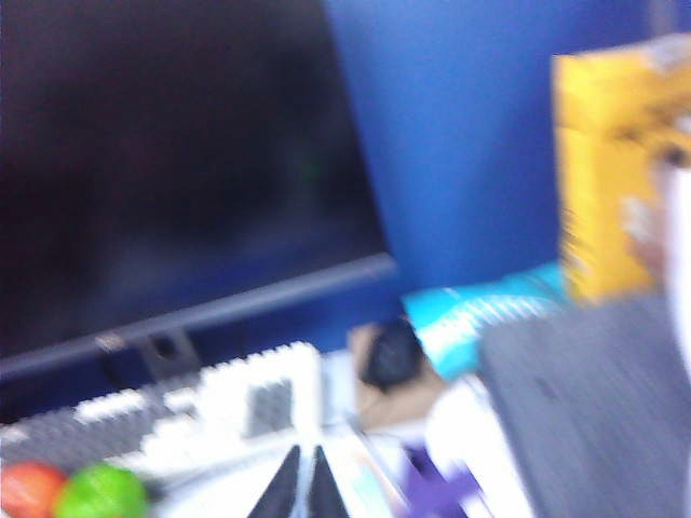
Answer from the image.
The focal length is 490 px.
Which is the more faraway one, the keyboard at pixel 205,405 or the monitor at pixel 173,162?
keyboard
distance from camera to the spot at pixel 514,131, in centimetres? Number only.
58.4
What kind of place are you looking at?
A cluttered desk or workstation
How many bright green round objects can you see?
One
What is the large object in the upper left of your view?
It is a dark monitor with its screen apparently off.
